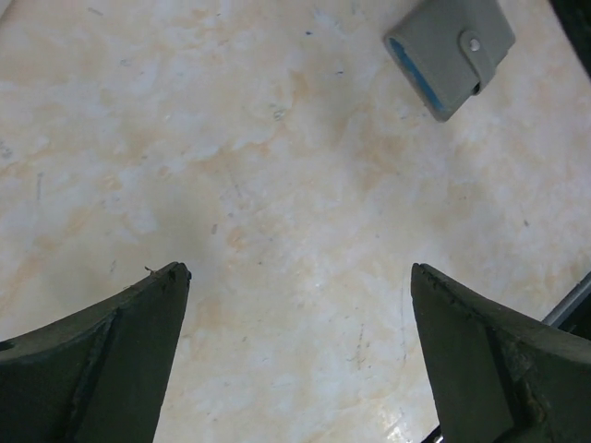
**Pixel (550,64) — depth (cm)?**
37.2 cm, roughly.

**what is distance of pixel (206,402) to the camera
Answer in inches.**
Pixel (206,402) sits about 9.5 in away.

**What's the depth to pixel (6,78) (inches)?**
I'd estimate 8.1 in.

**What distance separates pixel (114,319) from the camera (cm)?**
Roughly 9.2 cm from the viewpoint.

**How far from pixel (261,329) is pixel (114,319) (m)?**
Straight line: 0.170 m.

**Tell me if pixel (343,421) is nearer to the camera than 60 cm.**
yes

